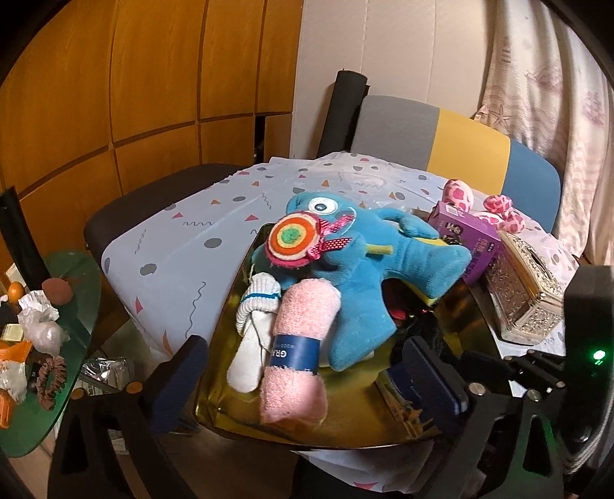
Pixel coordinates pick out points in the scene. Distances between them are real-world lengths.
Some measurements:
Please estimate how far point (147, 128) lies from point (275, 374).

85 centimetres

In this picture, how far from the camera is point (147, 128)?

56 centimetres

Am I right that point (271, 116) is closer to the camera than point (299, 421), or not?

no

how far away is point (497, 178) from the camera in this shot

73 centimetres

